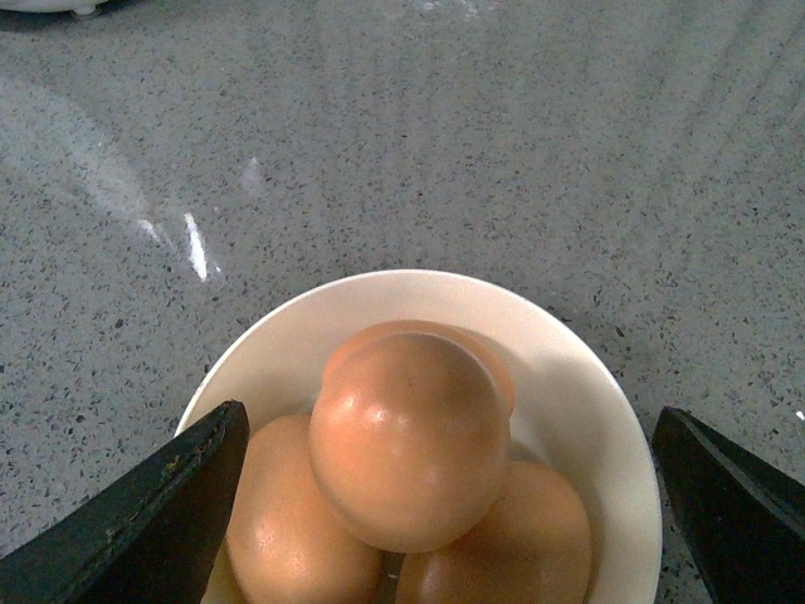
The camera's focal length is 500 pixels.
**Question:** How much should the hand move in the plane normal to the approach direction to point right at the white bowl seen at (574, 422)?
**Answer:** Shift 3.9 centimetres right and 2.7 centimetres down.

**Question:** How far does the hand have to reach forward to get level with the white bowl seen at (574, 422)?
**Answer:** Roughly 2.8 centimetres.

